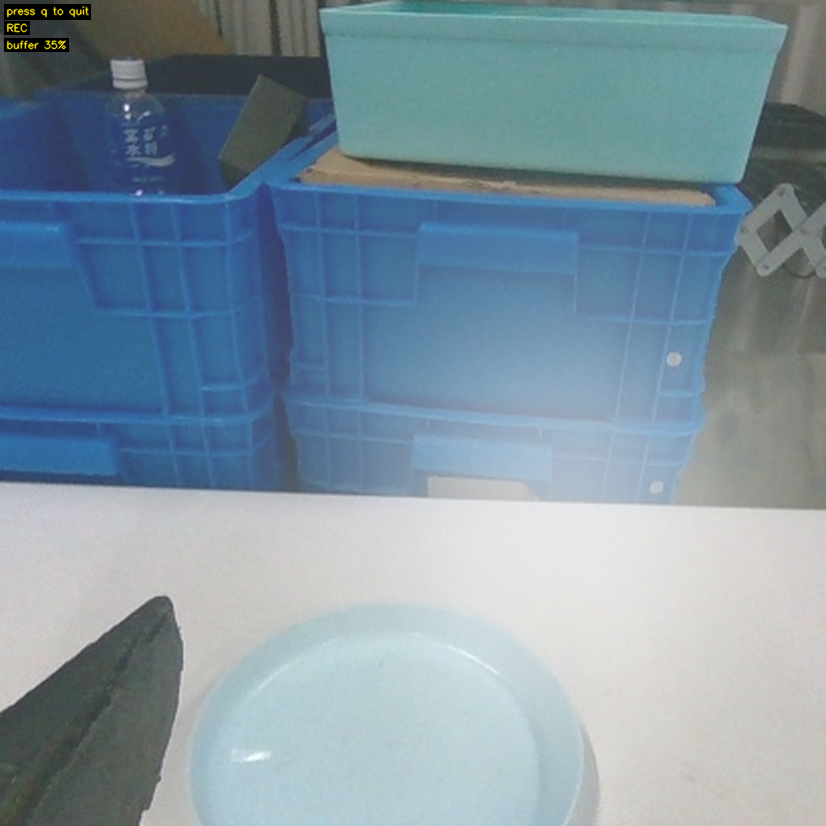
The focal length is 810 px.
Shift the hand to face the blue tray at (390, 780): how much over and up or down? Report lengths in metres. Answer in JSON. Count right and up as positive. {"right_m": -0.035, "up_m": -0.251}
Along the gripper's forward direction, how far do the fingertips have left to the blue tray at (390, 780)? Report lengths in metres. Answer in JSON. {"result_m": 0.171}
